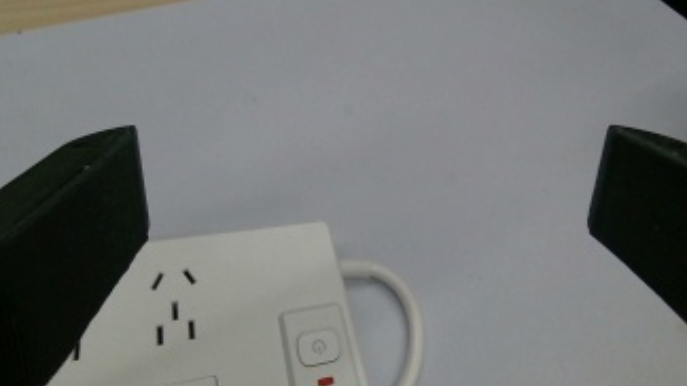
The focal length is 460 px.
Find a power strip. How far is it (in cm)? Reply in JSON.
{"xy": [223, 317], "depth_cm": 19.8}
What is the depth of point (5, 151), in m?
0.250
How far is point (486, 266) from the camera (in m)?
0.266
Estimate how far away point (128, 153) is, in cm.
8.5
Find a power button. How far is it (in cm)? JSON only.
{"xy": [316, 344], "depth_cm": 19.7}
